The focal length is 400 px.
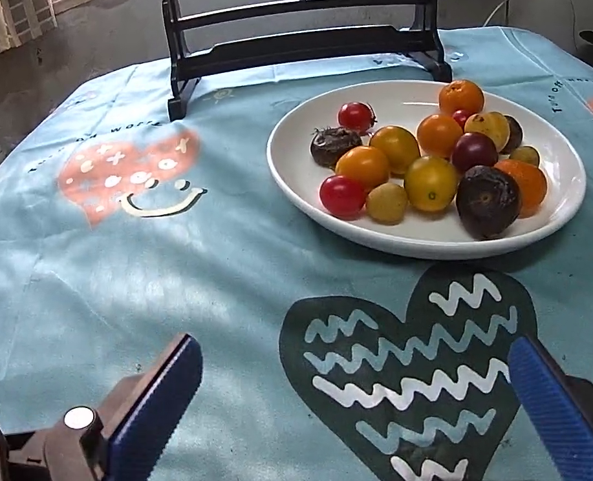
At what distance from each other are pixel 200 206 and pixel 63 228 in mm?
131

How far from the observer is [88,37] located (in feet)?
3.168

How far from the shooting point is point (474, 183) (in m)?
0.238

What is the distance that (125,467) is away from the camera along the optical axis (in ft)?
0.227

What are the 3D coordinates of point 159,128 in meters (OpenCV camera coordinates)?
(-0.159, -0.125, 0.422)

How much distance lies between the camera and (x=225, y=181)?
336mm

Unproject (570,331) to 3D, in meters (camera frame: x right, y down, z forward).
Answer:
(0.156, 0.056, 0.186)

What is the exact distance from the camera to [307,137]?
0.345 m

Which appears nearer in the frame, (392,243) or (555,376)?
(555,376)

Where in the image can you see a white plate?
[561, 210]

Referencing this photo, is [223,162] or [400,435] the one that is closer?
[400,435]

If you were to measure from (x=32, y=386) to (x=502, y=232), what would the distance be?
32.7 cm

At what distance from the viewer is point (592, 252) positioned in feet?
0.739

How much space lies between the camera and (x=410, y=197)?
25.7 cm

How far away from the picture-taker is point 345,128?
318mm

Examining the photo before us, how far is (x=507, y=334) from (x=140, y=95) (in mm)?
561

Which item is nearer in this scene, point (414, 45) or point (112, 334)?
point (112, 334)

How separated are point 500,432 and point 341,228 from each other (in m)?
0.142
